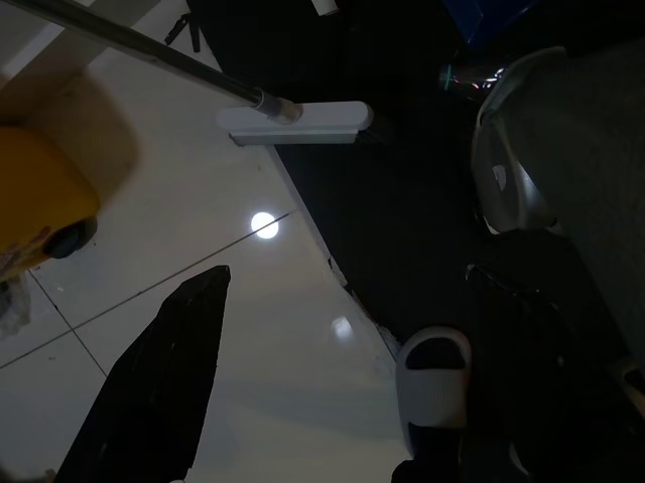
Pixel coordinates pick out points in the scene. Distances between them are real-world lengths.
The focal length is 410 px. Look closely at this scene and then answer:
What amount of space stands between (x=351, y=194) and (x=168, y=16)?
14.21 inches

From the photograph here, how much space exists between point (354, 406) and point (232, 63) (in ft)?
1.847

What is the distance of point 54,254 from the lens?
0.678 metres

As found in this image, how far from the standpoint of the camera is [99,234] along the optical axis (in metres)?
0.716

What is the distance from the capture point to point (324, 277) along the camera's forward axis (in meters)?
0.636

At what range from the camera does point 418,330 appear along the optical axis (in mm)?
623

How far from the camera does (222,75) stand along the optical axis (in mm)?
341

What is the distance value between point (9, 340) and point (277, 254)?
2.028 feet

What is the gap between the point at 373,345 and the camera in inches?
25.31

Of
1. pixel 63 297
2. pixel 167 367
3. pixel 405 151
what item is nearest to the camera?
pixel 167 367

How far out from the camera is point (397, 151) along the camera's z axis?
56.2 centimetres

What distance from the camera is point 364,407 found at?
2.213 feet

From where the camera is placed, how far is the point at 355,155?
579 mm

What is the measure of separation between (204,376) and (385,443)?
0.682 metres

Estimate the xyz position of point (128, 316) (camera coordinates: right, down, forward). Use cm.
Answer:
(-36.4, 14.2, 74.7)

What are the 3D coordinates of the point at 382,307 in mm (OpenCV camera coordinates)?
(83, 104, 624)

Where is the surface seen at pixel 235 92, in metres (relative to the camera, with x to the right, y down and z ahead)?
(-0.081, -0.129, 0.360)

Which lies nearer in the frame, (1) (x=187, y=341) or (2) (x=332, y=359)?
(1) (x=187, y=341)

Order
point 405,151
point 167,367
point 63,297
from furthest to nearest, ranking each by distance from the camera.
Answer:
point 63,297, point 405,151, point 167,367

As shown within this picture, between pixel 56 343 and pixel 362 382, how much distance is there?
1.970ft

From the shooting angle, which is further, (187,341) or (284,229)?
(284,229)

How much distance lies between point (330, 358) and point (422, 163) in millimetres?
340

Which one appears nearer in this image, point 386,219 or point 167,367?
point 167,367
